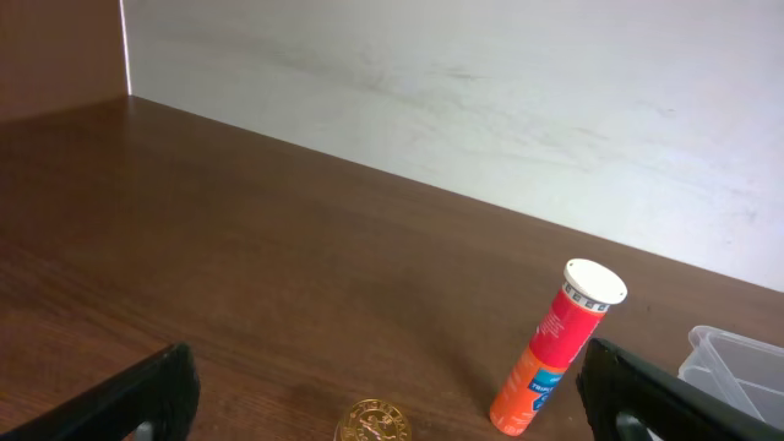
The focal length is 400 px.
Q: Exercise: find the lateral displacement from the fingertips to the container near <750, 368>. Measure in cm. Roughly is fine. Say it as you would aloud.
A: right: twenty-five centimetres
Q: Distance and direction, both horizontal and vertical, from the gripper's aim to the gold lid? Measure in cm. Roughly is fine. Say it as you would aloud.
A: left: one centimetre, then down: sixteen centimetres
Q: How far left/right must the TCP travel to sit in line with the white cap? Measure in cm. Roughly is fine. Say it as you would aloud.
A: right: eleven centimetres
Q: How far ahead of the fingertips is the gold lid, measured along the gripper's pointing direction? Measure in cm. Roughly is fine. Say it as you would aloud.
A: eleven centimetres
